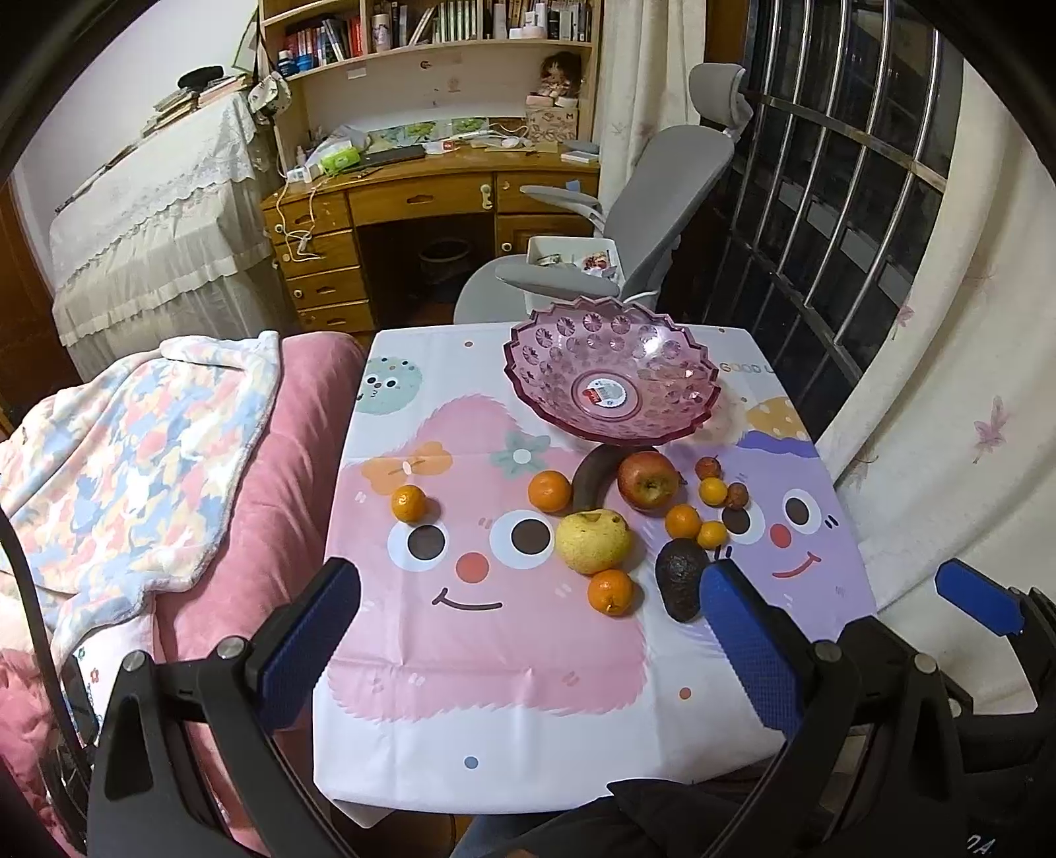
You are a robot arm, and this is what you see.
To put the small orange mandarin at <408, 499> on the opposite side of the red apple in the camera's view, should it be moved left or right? right
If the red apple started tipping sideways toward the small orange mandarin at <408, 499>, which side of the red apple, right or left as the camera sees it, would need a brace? left
